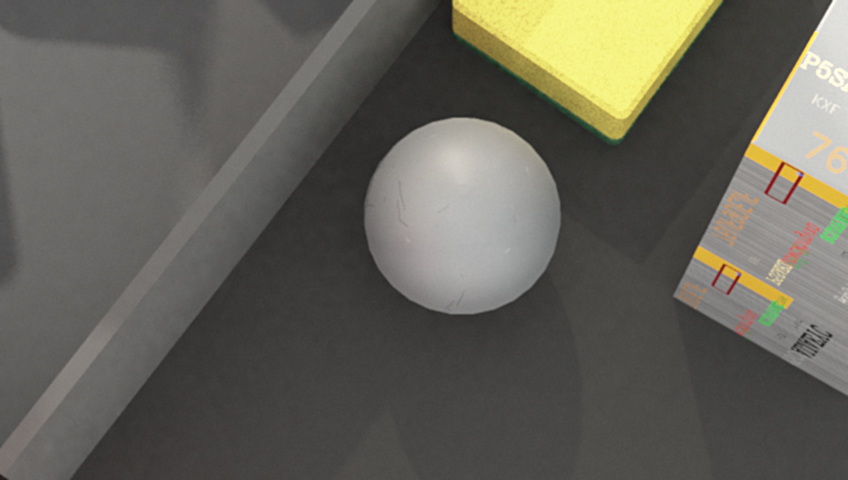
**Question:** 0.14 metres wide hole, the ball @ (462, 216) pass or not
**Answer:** Yep

